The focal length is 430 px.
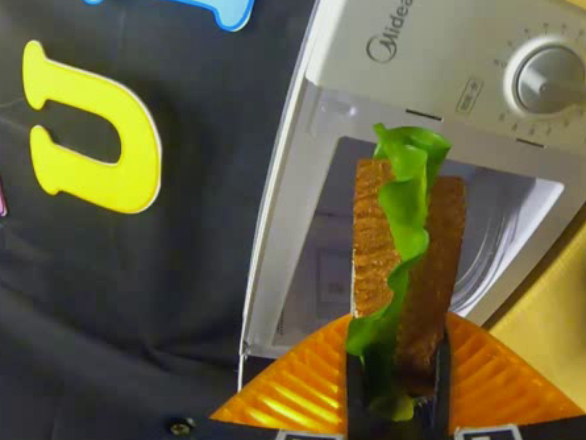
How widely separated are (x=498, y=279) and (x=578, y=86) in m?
0.23

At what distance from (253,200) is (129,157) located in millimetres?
224

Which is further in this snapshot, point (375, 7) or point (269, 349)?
point (269, 349)

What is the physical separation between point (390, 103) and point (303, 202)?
0.342 feet

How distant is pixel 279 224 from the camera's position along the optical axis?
284 millimetres

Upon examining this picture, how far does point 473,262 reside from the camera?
37.5cm

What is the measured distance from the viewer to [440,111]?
18.5 cm

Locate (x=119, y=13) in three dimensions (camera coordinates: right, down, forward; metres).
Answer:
(-0.279, -0.319, 0.519)

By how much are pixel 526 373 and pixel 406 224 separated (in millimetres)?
60

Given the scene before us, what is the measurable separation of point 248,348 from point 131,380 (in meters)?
0.72

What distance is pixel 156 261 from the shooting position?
835 mm

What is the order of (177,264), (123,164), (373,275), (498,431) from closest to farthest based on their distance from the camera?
(498,431) < (373,275) < (123,164) < (177,264)

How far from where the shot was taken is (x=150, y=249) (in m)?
0.81

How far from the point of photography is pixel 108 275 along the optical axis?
88.4cm

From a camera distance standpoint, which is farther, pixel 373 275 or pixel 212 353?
pixel 212 353

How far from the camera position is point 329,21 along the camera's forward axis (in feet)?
0.52

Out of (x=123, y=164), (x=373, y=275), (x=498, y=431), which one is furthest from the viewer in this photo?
(x=123, y=164)

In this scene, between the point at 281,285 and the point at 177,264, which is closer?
the point at 281,285

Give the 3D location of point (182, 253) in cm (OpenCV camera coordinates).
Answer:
(-21.8, 8.0, 80.8)

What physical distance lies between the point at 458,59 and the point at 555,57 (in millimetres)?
48

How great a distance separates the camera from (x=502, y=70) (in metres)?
0.17

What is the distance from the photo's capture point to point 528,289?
35.2cm

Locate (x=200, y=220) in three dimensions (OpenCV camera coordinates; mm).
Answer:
(-165, 6, 744)
